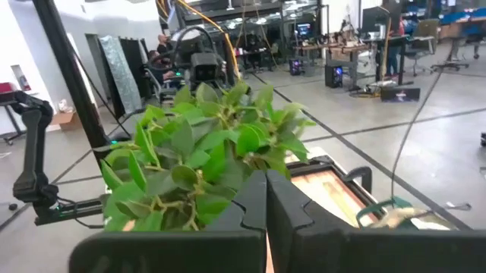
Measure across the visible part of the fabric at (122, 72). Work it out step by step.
True size ~ 35.9 cm
Opposite edges: (113, 76), (130, 70)
Apparent size = sqrt((130 - 113)**2 + (76 - 70)**2) = 18 px
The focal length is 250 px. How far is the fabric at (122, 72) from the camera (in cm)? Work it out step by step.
Distance = focal length * true size / apparent size = 250 * 35.9 / 18 = 498.6 cm
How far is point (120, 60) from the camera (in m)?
5.03
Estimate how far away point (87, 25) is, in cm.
542.4
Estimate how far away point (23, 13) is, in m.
4.70
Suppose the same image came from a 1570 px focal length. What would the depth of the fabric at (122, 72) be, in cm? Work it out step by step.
Distance = focal length * true size / apparent size = 1570 * 35.9 / 18 = 3131.3 cm
